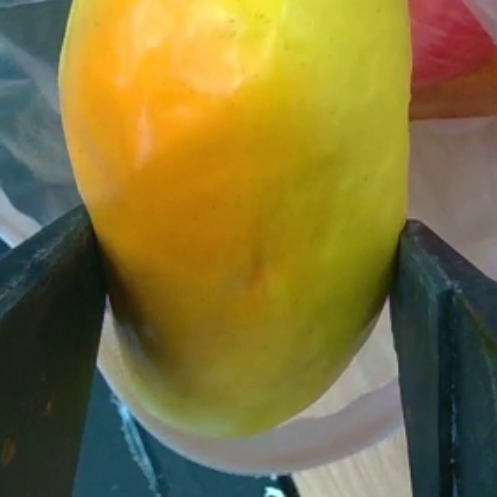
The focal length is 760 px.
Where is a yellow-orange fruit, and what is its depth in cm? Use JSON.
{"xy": [244, 73], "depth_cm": 10.4}
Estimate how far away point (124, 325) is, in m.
0.132
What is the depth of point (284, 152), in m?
0.108
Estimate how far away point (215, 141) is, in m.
0.107
